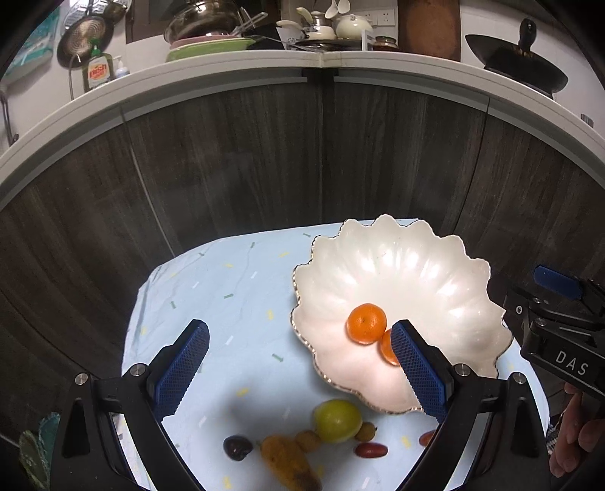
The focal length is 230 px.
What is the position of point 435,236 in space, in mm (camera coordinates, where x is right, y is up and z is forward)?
(213, 31, 321)

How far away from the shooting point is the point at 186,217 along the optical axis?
1.383 ft

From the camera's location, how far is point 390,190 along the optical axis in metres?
0.495

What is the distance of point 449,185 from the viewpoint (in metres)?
0.374

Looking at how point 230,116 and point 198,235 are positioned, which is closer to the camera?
point 230,116

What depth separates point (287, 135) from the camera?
48.7 cm

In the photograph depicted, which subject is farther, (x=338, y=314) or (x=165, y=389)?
(x=338, y=314)

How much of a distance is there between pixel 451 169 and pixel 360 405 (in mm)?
425

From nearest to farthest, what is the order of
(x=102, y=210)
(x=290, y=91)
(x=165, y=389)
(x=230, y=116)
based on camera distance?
(x=165, y=389) → (x=102, y=210) → (x=230, y=116) → (x=290, y=91)

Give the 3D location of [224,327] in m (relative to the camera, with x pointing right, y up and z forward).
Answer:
(-0.101, -0.096, 0.290)

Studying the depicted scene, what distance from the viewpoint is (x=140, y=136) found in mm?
275

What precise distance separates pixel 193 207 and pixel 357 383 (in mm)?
413

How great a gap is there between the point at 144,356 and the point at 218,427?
0.144 metres

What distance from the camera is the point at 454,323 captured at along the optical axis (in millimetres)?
263

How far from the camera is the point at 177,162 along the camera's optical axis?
351 mm

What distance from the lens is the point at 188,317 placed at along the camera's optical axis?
299mm

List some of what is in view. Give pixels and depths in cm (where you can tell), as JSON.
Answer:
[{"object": "white countertop", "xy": [227, 72], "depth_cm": 30.2}, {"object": "pale blue tablecloth", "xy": [235, 302], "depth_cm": 32.0}, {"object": "green dish-soap bottle", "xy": [97, 70]}, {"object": "black wok", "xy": [522, 64]}]

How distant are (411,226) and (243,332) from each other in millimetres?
295
